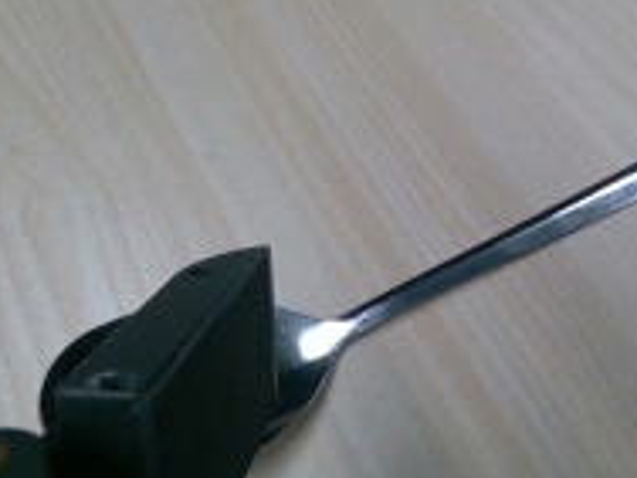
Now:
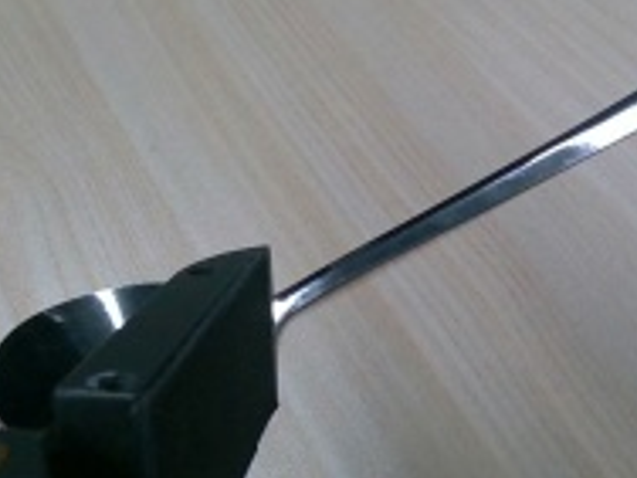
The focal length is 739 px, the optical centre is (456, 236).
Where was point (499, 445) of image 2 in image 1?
out of view
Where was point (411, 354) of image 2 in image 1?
[474, 389]
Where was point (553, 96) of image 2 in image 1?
[628, 120]
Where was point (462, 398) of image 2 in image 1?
[526, 439]
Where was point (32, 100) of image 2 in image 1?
[86, 97]
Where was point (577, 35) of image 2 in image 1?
out of view
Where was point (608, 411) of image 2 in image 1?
out of view
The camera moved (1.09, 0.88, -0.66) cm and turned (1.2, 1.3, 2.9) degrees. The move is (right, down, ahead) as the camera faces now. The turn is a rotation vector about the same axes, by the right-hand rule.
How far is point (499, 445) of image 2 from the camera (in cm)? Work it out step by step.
Match in image 1: out of view, so can't triangulate
Estimated depth ≈ 14.1 cm
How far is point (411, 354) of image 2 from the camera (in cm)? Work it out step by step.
Match in image 1: (474, 389)
Lens distortion: small
Without the rotation = (474, 389) rotated by (-1.2, -1.3, -2.9) degrees = (465, 404)
Parallax in x = 465 − 411 = 54 px
Pixels from centre = 465 − 456 = 9 px
Depth = (focal length × move right − pixels from centre × move ahead) ÷ parallax = (739 × 1.09 − 9 × (-0.66)) ÷ 54 = (805.51 − (-5.94)) ÷ 54 = 811.45 ÷ 54 = 15.0 cm
